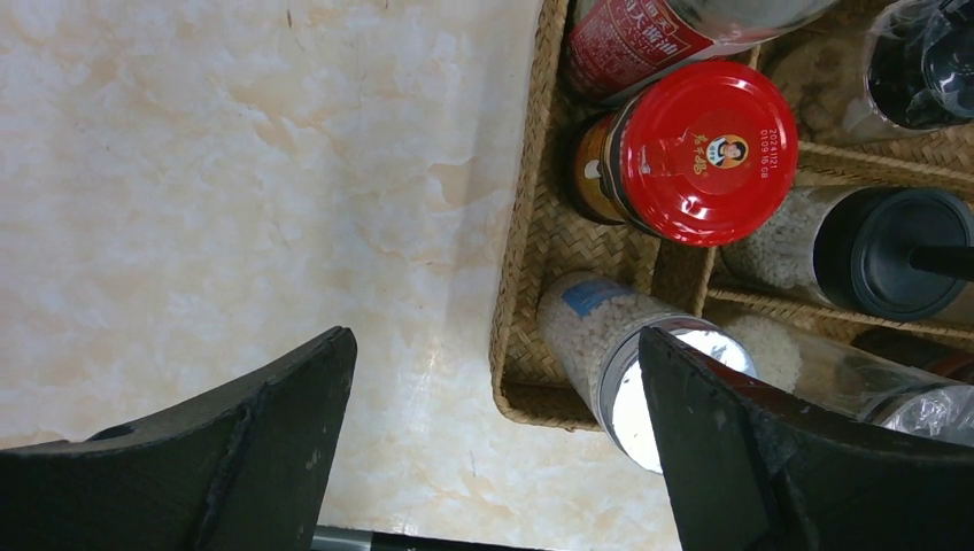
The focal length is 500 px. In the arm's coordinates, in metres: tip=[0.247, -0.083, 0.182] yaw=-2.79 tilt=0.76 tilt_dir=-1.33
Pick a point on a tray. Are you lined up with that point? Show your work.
Tray: pixel (559, 243)
Going straight down, the gripper lands at: (467, 275)
Offset right in the picture ≈ 0.059 m
Offset up in the picture ≈ 0.021 m
Picture right, in the arm's axes = (cos(yaw), sin(yaw)) = (cos(-2.79), sin(-2.79)) = (-0.939, -0.344)
Picture up, in the arm's axes = (-sin(yaw), cos(yaw)) = (0.344, -0.939)
Move = offset right × picture right + offset up × picture up = 0.059 × (-0.939, -0.344) + 0.021 × (0.344, -0.939) = (-0.048, -0.040) m
Target = tip + move = (0.247, -0.083) + (-0.048, -0.040) = (0.199, -0.123) m
Distance to move = √((-0.048)² + (-0.040)²) = 0.062 m
Lined up (within 0.02 m)? 0.062 ≥ 0.02, so no
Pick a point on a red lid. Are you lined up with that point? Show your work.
Red lid: pixel (708, 149)
Going straight down, the gripper lands at: (467, 275)
Offset right in the picture ≈ 0.079 m
Offset up in the picture ≈ 0.062 m
Picture right, in the arm's axes = (cos(yaw), sin(yaw)) = (cos(-2.79), sin(-2.79)) = (-0.939, -0.344)
Picture up, in the arm's axes = (-sin(yaw), cos(yaw)) = (0.344, -0.939)
Move = offset right × picture right + offset up × picture up = 0.079 × (-0.939, -0.344) + 0.062 × (0.344, -0.939) = (-0.053, -0.085) m
Target = tip + move = (0.247, -0.083) + (-0.053, -0.085) = (0.194, -0.168) m
Distance to move = √((-0.053)² + (-0.085)²) = 0.100 m
Lined up (within 0.02 m)? 0.100 ≥ 0.02, so no
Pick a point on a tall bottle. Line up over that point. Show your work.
Tall bottle: pixel (638, 39)
Going straight down, the gripper lands at: (467, 275)
Offset right in the picture ≈ 0.056 m
Offset up in the picture ≈ 0.103 m
Picture right, in the arm's axes = (cos(yaw), sin(yaw)) = (cos(-2.79), sin(-2.79)) = (-0.939, -0.344)
Picture up, in the arm's axes = (-sin(yaw), cos(yaw)) = (0.344, -0.939)
Move = offset right × picture right + offset up × picture up = 0.056 × (-0.939, -0.344) + 0.103 × (0.344, -0.939) = (-0.017, -0.116) m
Target = tip + move = (0.247, -0.083) + (-0.017, -0.116) = (0.230, -0.199) m
Distance to move = √((-0.017)² + (-0.116)²) = 0.117 m
Lined up to begin with (within 0.02 m)? 0.117 ≥ 0.02, so no
